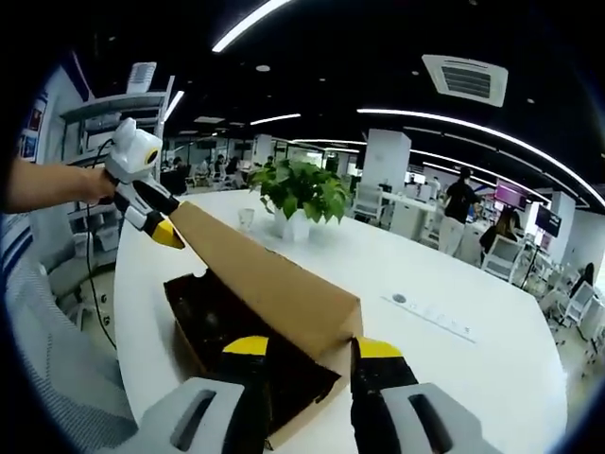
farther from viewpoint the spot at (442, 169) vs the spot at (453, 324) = The spot at (442, 169).
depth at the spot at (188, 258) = 51.8 centimetres.
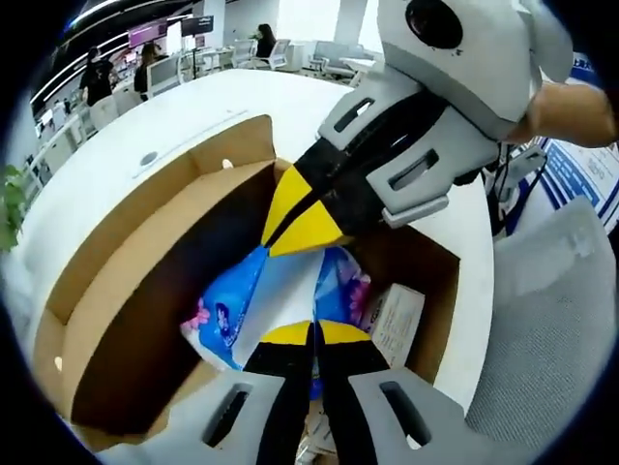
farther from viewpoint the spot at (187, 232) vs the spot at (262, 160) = The spot at (262, 160).
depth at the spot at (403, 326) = 10.7 centimetres.
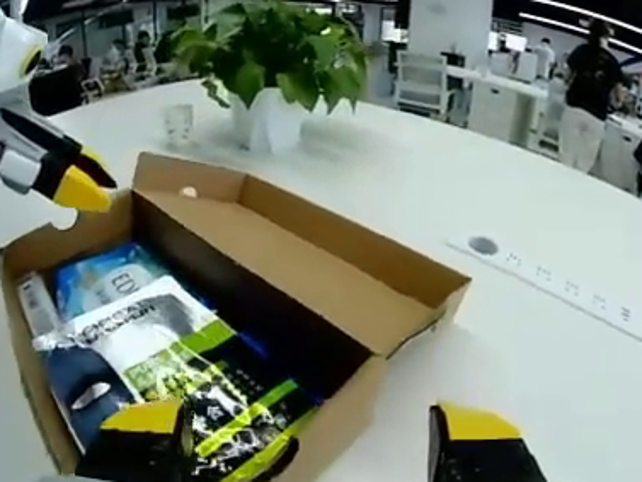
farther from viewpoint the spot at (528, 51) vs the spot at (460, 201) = The spot at (528, 51).
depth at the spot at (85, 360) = 17.2 centimetres.
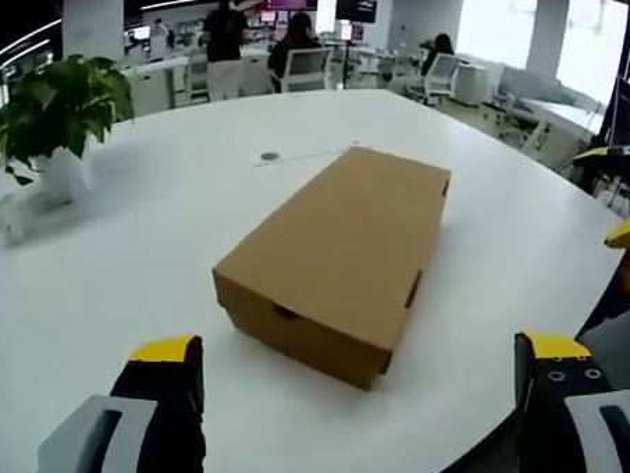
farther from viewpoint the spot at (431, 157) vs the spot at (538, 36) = The spot at (538, 36).
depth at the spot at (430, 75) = 278.0 centimetres.
